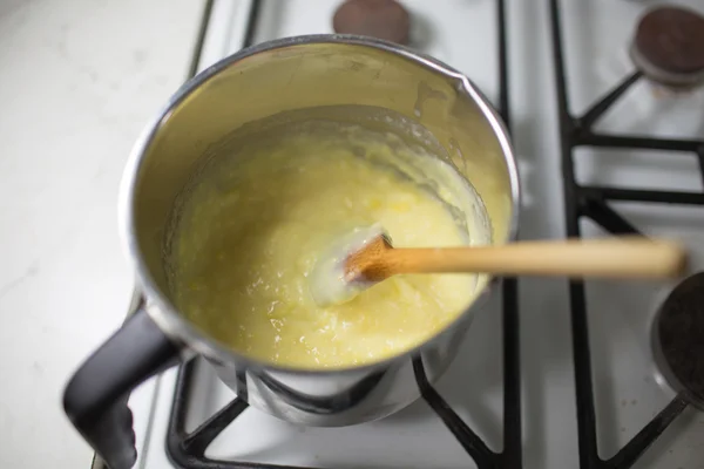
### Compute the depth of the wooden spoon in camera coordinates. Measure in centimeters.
43.3 cm

